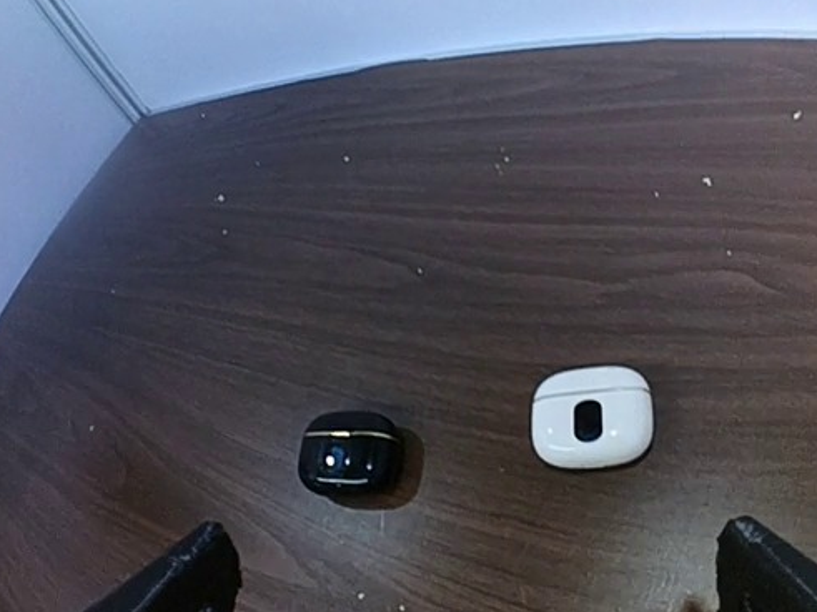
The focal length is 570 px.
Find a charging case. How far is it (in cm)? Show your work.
Location: (591, 414)
Endpoints: (531, 417), (653, 417)
Apparent size = 653 - 531 = 122 px
True size ≈ 5.3 cm
Depth = focal length · true size / apparent size = 570 · 5.3 / 122 = 24.8 cm
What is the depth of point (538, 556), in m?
0.22
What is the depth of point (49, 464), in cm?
35.7
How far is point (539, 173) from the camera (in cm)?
36.3
